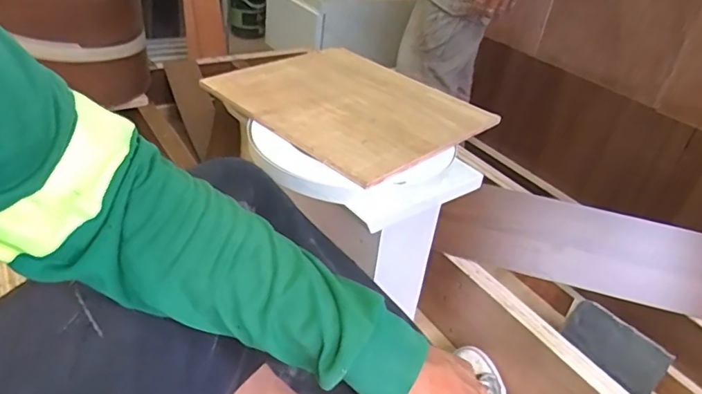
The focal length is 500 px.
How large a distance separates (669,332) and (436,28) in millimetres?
767

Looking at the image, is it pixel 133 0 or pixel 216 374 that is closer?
pixel 216 374

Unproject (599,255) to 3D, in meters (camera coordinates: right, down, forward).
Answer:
(0.361, 0.085, 0.732)

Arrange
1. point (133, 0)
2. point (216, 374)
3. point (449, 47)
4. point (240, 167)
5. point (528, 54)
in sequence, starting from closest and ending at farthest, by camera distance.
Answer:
point (216, 374) < point (240, 167) < point (133, 0) < point (449, 47) < point (528, 54)

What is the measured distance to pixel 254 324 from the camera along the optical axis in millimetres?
363

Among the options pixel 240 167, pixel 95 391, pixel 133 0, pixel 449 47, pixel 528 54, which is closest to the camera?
pixel 95 391

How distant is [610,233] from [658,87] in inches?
24.50

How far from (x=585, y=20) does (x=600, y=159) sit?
1.139ft

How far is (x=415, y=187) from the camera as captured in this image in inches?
23.23

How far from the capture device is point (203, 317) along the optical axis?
0.374m

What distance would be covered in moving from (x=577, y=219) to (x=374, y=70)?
1.277ft

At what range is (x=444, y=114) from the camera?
72.4 cm

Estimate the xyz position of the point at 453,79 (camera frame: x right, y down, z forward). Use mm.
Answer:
(250, -287, 1228)

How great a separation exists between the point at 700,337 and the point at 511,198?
0.319m

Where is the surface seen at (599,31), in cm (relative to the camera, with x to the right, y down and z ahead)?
(60.1, -40.0, 121.8)

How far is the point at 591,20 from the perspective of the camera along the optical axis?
122.5 cm

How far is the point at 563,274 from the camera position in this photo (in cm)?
75.1

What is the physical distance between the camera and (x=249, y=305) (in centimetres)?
36.1

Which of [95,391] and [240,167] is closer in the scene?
[95,391]

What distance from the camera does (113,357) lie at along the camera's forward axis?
0.368 metres

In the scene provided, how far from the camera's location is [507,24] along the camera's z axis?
4.350ft

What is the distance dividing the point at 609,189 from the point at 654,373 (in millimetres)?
645

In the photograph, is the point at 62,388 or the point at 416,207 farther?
the point at 416,207
